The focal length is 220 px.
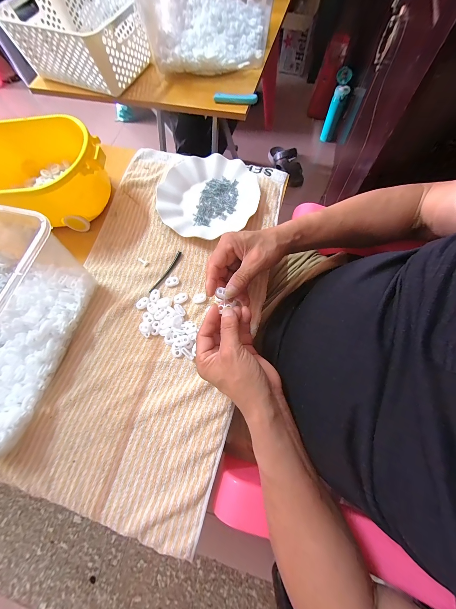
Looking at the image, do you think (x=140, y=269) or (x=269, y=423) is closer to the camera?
(x=269, y=423)

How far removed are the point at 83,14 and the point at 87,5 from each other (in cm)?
2.6

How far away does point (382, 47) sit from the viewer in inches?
19.21

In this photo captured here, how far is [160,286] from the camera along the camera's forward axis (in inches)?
14.66

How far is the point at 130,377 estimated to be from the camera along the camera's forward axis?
32.8 cm

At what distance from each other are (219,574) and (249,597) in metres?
0.10

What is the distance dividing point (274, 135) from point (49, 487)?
1.56 m

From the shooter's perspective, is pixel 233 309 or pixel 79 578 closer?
pixel 233 309

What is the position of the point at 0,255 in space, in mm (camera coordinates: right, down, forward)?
(-371, -80, 365)

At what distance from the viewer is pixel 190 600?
0.62 metres

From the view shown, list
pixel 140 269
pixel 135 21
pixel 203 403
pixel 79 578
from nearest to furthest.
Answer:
pixel 203 403
pixel 140 269
pixel 135 21
pixel 79 578

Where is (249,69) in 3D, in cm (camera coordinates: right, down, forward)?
(5.2, -57.8, 55.0)

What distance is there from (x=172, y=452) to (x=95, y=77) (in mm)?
818

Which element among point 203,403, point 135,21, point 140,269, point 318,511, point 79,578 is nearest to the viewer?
point 318,511

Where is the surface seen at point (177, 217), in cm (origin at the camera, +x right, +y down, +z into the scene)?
(-9.1, -15.7, 40.5)

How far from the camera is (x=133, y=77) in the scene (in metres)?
0.56

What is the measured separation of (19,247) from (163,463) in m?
0.42

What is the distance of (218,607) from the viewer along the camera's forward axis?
60.4cm

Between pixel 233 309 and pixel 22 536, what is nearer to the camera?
pixel 233 309

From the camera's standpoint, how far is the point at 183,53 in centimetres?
52.5

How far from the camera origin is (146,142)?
1445 millimetres

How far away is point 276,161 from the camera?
42.23 inches

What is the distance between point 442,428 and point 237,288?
22.4 cm
